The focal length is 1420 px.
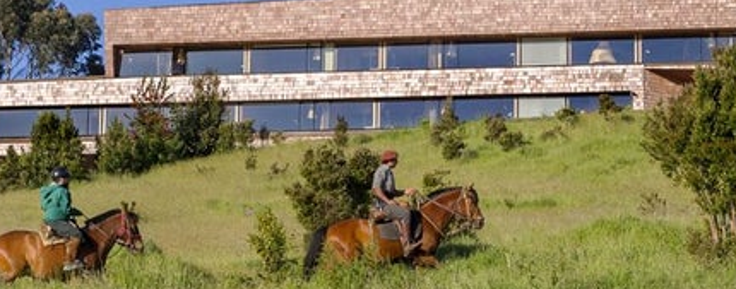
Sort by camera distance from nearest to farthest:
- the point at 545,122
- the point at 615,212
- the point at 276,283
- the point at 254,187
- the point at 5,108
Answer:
the point at 276,283 < the point at 615,212 < the point at 254,187 < the point at 545,122 < the point at 5,108

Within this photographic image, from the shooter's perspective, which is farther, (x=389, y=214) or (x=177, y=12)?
(x=177, y=12)

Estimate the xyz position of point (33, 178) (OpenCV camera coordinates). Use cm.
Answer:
(-1138, 116, 4857)

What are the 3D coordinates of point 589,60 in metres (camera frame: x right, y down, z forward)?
(8.73, -3.31, 55.73)

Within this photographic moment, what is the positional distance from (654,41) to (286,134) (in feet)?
49.3

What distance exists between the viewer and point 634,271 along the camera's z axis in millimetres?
19058

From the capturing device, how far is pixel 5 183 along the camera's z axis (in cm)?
4827

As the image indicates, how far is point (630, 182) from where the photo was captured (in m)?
37.2

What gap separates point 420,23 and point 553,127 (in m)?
11.1

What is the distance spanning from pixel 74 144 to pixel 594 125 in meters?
18.1

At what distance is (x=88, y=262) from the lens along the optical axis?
20.2 metres

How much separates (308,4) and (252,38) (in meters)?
2.81

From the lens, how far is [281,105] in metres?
57.8

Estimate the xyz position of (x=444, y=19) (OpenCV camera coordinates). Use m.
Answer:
(3.05, -5.00, 56.72)

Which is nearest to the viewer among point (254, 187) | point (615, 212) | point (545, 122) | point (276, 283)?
point (276, 283)

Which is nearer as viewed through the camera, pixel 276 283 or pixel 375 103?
pixel 276 283

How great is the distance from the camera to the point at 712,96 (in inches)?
902

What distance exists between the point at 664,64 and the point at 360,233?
3662cm

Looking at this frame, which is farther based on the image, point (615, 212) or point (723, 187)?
point (615, 212)

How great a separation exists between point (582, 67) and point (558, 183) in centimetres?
1777

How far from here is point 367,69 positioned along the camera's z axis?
57750mm

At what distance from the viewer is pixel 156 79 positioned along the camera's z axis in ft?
192

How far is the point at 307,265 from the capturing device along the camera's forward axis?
2011 cm
